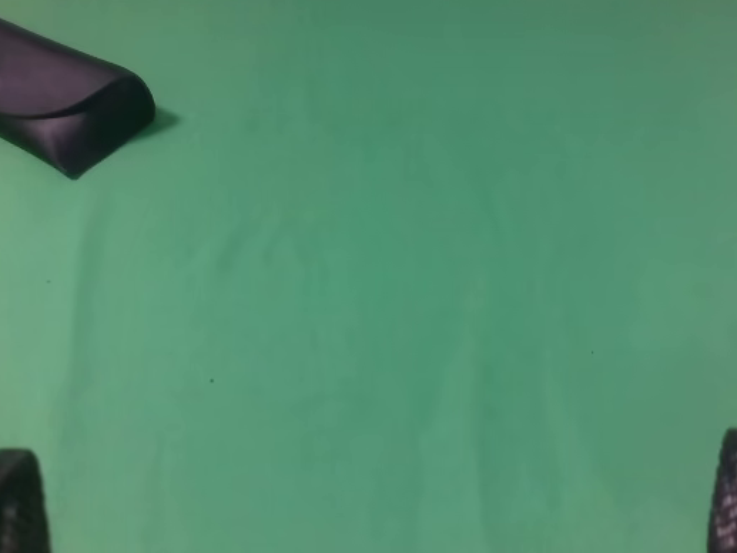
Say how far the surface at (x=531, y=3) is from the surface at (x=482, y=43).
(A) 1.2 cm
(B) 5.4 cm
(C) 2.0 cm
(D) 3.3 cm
(B)
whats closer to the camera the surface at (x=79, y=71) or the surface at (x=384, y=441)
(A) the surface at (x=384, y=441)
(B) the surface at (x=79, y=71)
(A)
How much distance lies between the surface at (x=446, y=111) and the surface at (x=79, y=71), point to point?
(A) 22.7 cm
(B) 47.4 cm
(A)
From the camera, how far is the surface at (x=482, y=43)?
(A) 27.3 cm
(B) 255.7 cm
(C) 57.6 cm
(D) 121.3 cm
(C)
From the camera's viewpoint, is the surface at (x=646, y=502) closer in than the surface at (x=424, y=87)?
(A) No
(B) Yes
(B)
